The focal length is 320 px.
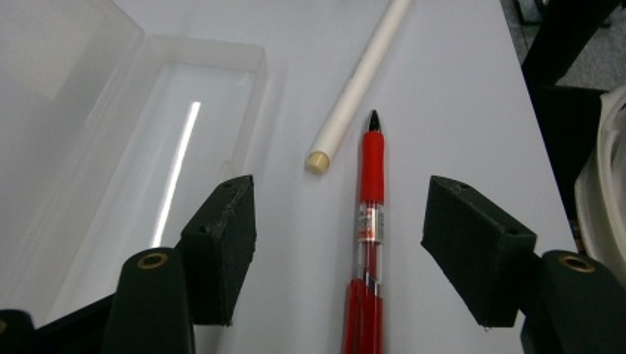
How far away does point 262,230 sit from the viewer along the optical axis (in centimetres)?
15.8

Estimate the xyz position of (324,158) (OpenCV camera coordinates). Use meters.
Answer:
(0.005, -0.009, 0.161)

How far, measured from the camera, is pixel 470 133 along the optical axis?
17.7 cm

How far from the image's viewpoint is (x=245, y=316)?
142mm

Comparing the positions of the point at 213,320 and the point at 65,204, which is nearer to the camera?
the point at 213,320

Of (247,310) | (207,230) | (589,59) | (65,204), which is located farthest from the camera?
(589,59)

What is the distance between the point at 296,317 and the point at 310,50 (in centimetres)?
15.5

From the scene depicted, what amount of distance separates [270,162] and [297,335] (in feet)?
0.279

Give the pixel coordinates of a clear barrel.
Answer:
(366, 221)

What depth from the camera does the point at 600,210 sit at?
9.78 inches

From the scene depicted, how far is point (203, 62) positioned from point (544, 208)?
20.7 cm

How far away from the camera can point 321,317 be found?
141 mm

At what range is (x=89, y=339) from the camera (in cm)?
6.1

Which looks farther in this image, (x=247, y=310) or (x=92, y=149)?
(x=92, y=149)

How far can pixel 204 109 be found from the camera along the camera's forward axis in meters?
0.186

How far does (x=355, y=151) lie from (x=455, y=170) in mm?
54

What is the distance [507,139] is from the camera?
175 millimetres

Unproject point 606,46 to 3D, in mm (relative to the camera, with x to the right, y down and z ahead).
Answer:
(873, -391, 951)
